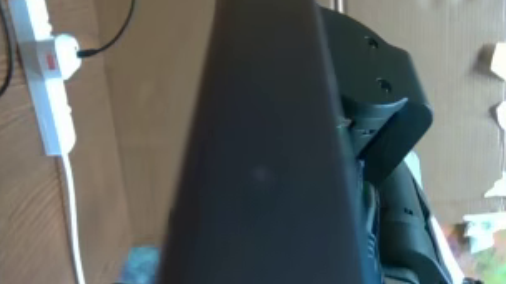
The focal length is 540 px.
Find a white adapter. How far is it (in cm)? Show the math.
Position in the image: (49, 58)
Opposite edges: (27, 76), (80, 62)
Size in the image = √((80 − 27)² + (76 − 62)²) = 55 px
Physical size ≈ 6.5 cm
Distance from the camera = focal length × physical size ÷ size in the image = 540 × 6.5 ÷ 55 = 63.8 cm
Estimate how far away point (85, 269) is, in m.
0.80
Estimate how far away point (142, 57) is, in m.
1.00
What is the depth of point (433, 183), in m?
1.05
